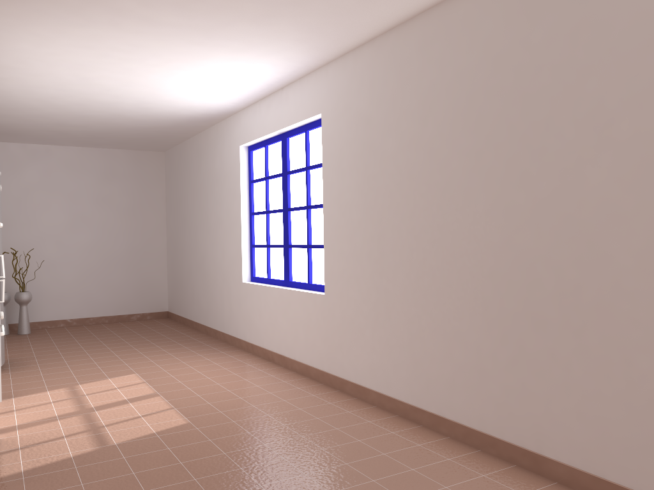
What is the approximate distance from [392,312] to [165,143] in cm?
516

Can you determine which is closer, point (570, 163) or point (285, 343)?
point (570, 163)

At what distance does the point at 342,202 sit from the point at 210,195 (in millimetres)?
2970

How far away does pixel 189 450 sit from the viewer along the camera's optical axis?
10.3 feet

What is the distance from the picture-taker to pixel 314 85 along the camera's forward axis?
454cm

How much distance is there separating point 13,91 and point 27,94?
14cm

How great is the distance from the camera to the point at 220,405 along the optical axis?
3.96m

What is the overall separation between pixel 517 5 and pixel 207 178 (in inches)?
186

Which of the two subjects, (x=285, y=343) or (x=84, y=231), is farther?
(x=84, y=231)

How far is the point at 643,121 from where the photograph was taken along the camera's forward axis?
226cm

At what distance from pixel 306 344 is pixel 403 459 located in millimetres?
1919

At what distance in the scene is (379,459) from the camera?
294 cm

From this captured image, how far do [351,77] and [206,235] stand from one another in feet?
11.4

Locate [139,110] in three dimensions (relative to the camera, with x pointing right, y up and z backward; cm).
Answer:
(-192, 137, -579)

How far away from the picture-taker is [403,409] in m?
3.62

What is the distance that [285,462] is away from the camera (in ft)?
9.62

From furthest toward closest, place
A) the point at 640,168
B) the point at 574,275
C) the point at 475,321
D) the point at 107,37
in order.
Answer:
the point at 107,37 > the point at 475,321 > the point at 574,275 > the point at 640,168

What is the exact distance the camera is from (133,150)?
8.28 metres

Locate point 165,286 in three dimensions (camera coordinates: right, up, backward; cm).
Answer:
(-243, -62, -852)

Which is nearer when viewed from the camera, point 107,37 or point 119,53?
point 107,37

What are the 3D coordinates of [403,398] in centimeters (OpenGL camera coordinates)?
(49, -99, -364)

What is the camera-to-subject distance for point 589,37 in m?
2.46

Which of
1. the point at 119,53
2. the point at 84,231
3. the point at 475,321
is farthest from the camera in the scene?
the point at 84,231
